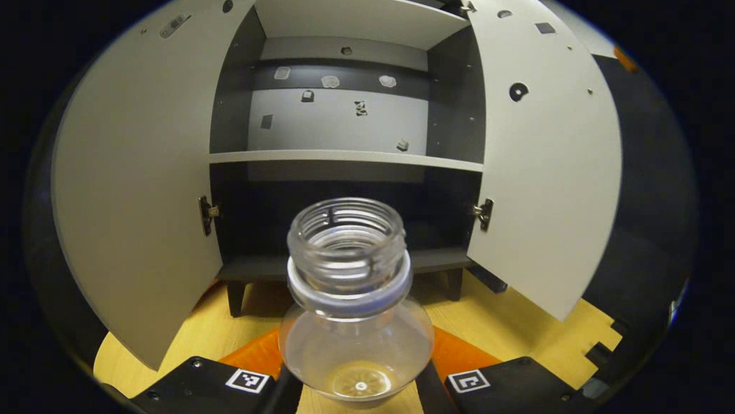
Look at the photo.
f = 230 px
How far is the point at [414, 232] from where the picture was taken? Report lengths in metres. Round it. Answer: 0.50 m
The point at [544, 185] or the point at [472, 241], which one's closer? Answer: The point at [544, 185]
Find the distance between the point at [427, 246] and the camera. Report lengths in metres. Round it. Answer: 0.43 m
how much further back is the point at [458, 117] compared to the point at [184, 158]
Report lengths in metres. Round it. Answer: 0.26 m
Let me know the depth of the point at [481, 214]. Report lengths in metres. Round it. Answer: 0.36 m
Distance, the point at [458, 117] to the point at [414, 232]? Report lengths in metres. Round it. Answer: 0.32 m
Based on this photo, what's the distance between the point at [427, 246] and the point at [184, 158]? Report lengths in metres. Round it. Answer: 0.44 m
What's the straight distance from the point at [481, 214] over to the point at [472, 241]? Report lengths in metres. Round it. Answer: 0.06 m
